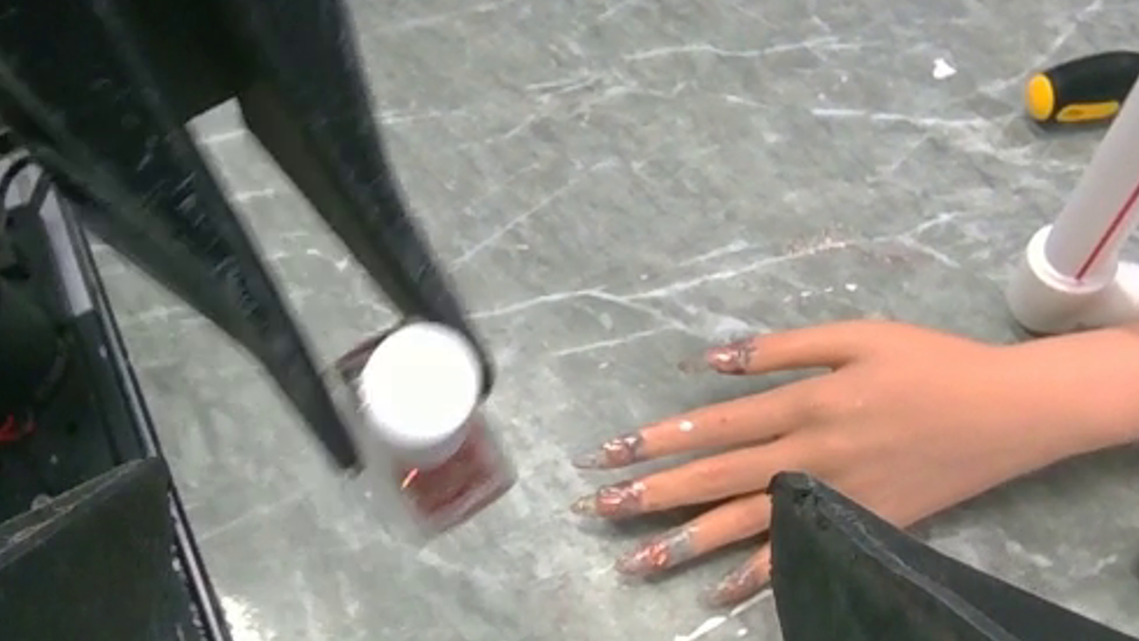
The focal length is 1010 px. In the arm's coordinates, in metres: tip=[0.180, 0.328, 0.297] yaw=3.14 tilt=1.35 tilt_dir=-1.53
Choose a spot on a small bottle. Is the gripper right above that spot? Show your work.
Small bottle: at (413, 371)
Where the gripper would land: (463, 488)
Error right in the picture ≈ -0.003 m
Error up in the picture ≈ 0.010 m
Picture right, in the arm's axes = (cos(yaw), sin(yaw)) = (cos(3.14), sin(3.14)) = (-1.000, 0.002)
Picture up, in the arm's axes = (-sin(yaw), cos(yaw)) = (-0.002, -1.000)
Move = error right * picture right + error up * picture up = -0.003 * (-1.000, 0.002) + 0.010 * (-0.002, -1.000) = (0.003, -0.010) m
Goal = tip + move = (0.180, 0.328) + (0.003, -0.010) = (0.183, 0.318) m
Distance to move = sqrt(0.003^2 + (-0.010)^2) = 0.010 m
Lined up (within 0.02 m)? 0.010 < 0.02, so yes
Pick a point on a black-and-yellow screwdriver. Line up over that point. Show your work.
Black-and-yellow screwdriver: at (1077, 92)
Where the gripper would land: (463, 488)
Error right in the picture ≈ 0.228 m
Error up in the picture ≈ 0.271 m
Picture right, in the arm's axes = (cos(yaw), sin(yaw)) = (cos(3.14), sin(3.14)) = (-1.000, 0.002)
Picture up, in the arm's axes = (-sin(yaw), cos(yaw)) = (-0.002, -1.000)
Move = error right * picture right + error up * picture up = 0.228 * (-1.000, 0.002) + 0.271 * (-0.002, -1.000) = (-0.229, -0.271) m
Goal = tip + move = (0.180, 0.328) + (-0.229, -0.271) = (-0.049, 0.057) m
Distance to move = sqrt((-0.229)^2 + (-0.271)^2) = 0.355 m
Lined up before moving (within 0.02 m)? 0.355 >= 0.02, so no
